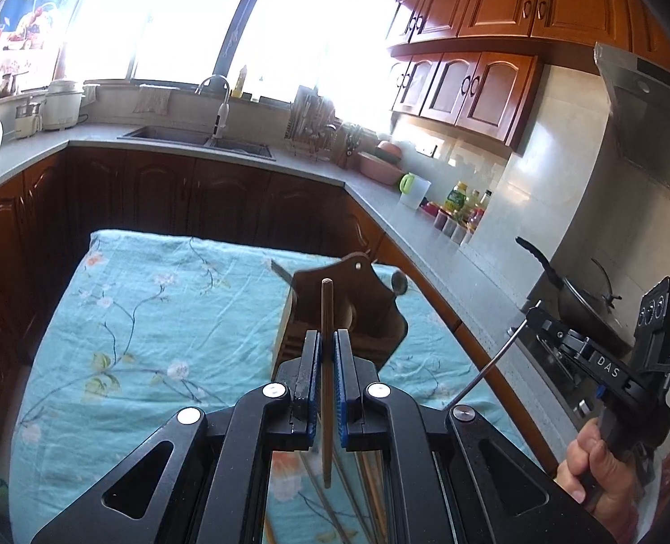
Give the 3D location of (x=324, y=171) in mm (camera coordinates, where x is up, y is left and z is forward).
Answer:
(513, 49, 1358)

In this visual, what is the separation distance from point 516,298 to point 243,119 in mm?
1654

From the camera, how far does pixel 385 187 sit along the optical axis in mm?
1570

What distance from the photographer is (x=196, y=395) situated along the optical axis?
287mm

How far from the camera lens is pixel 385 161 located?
1.666m

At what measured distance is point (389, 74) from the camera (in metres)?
1.504

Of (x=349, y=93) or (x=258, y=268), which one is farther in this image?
(x=349, y=93)

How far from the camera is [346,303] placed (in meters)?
0.339

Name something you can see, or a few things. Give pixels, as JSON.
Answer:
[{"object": "wooden chopstick", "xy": [326, 332]}]

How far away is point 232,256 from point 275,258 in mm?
96

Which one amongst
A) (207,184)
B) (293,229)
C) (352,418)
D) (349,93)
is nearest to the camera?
(352,418)

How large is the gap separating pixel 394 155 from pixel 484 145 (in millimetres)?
693

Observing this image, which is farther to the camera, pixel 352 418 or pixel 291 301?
pixel 291 301

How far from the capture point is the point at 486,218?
36.41 inches

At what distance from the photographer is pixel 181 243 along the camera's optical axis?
518mm

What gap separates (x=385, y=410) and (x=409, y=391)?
396mm

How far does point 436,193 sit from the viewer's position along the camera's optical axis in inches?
58.51

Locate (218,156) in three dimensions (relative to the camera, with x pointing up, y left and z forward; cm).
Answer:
(50.5, 50.4, 105.6)
